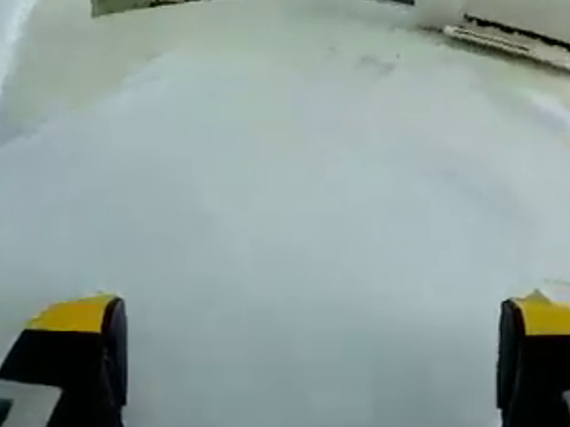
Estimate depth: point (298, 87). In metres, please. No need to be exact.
0.32
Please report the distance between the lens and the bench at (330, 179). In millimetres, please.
204
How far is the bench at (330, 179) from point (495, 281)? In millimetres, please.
98
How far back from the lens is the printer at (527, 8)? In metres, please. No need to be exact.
0.51
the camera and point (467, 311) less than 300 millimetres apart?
Yep.
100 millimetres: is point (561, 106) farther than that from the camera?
Yep.
